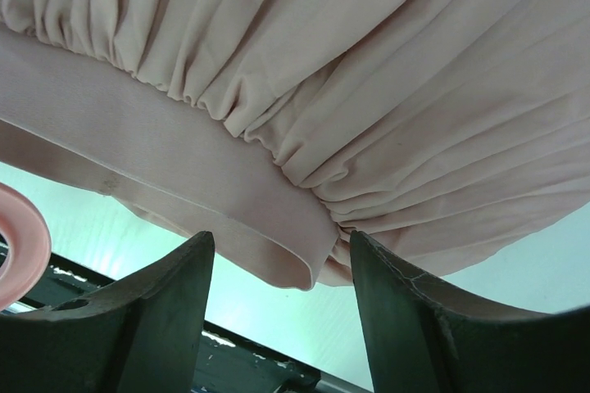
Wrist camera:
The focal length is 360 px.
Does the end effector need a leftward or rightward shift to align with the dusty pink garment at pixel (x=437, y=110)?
Right
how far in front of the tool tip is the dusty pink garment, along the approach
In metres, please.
0.063 metres
